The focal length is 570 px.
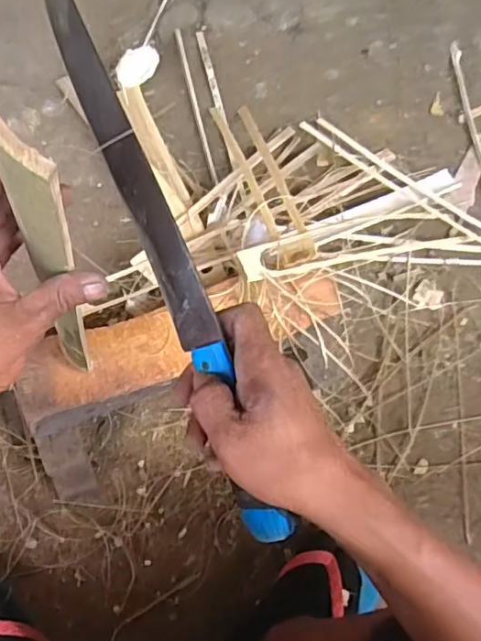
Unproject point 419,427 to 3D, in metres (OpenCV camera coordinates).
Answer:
(0.250, 0.161, 0.858)

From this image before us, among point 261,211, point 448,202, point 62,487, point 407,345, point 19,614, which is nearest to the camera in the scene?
point 19,614

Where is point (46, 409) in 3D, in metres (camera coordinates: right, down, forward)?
(-0.229, 0.107, 0.631)

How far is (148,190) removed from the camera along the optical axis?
13.80 inches

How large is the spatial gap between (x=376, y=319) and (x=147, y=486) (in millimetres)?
431

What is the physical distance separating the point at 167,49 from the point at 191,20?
0.088 m

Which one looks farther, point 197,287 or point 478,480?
point 478,480

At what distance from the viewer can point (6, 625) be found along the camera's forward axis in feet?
1.897

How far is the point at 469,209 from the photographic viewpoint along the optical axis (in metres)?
1.064

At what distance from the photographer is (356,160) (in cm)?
106.1

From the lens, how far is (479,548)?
801 millimetres

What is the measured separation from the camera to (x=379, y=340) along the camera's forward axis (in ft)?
3.025

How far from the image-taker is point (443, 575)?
0.984 feet

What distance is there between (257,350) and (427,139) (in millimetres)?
952

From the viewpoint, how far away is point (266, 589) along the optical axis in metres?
0.690

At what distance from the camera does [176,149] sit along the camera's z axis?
103.7cm

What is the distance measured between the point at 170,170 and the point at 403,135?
460mm

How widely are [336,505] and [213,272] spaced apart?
1.932ft

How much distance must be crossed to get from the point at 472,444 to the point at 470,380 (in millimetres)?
102

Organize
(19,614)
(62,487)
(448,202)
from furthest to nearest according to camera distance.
(448,202) → (62,487) → (19,614)

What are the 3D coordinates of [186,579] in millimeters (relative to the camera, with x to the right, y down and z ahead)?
(-69, 328, 680)

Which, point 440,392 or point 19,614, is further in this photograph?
point 440,392

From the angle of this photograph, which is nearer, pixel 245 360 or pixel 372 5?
pixel 245 360
